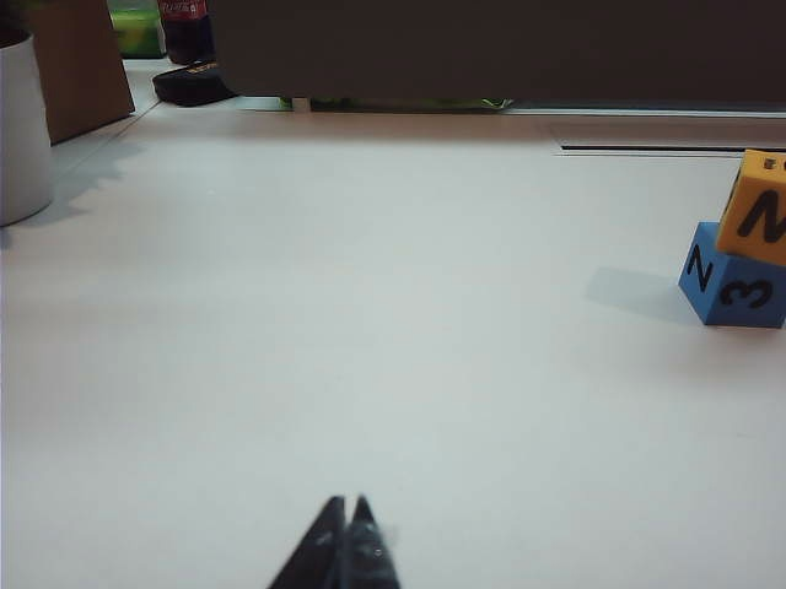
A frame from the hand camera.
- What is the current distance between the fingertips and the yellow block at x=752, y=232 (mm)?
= 328
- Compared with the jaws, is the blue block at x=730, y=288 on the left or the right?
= right
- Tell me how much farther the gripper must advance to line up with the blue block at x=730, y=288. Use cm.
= 24.6
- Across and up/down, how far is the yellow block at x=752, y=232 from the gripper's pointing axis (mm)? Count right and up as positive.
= (213, -48)
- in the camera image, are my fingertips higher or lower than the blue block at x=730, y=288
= lower
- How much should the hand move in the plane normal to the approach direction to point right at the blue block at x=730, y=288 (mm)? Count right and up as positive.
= (211, -86)
